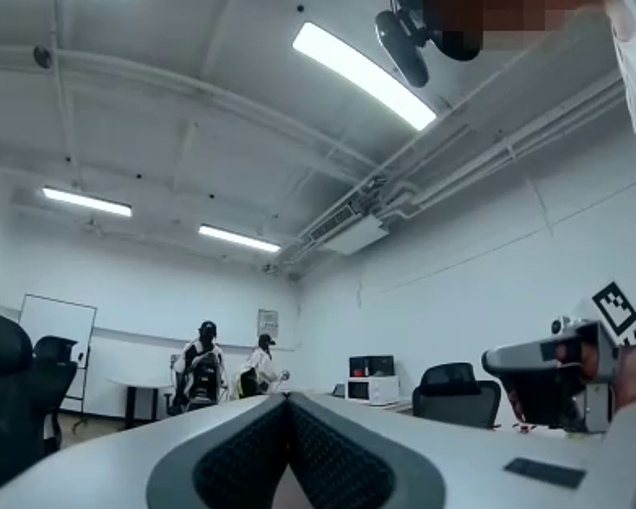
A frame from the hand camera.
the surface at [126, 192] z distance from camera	10 ft.
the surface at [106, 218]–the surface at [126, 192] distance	3 ft.
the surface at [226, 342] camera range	14 ft.
